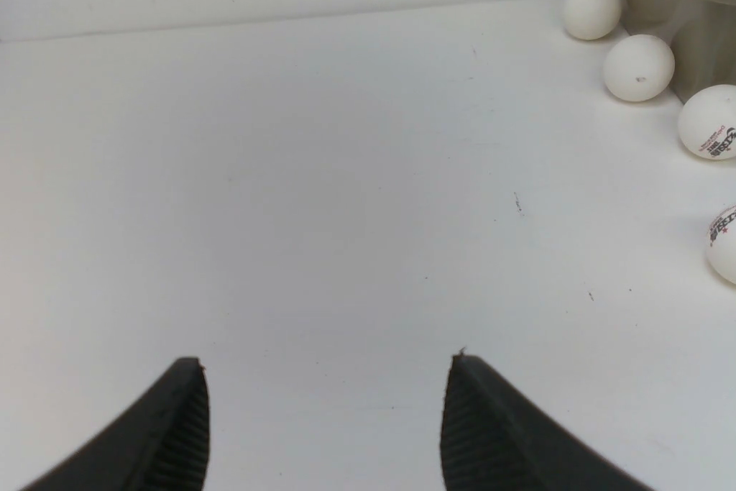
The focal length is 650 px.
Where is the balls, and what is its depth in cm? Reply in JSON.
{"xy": [719, 122], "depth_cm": 34.7}
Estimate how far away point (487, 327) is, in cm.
29.9
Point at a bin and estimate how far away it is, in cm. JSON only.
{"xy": [711, 38], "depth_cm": 35.1}
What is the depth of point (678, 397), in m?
0.264
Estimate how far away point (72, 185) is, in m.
0.415
